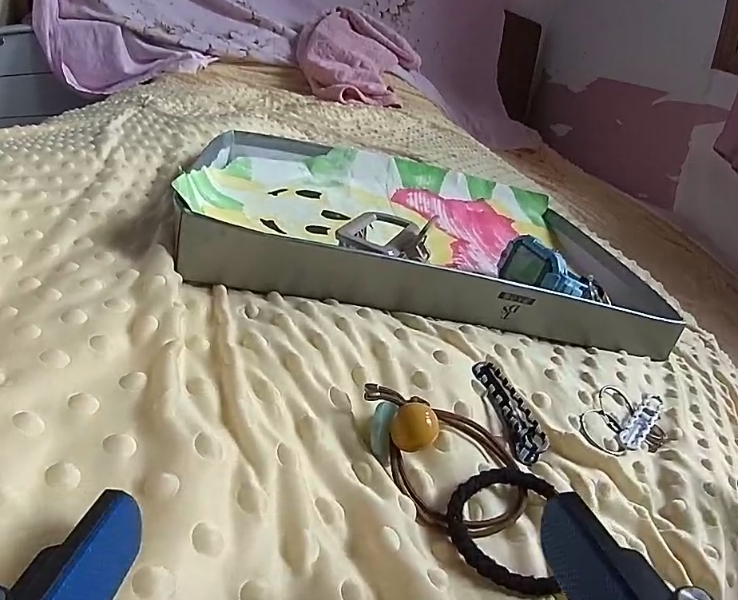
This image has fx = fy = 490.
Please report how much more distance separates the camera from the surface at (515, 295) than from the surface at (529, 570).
~120 millimetres
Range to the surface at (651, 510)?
~178 millimetres
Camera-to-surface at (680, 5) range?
~1089 millimetres
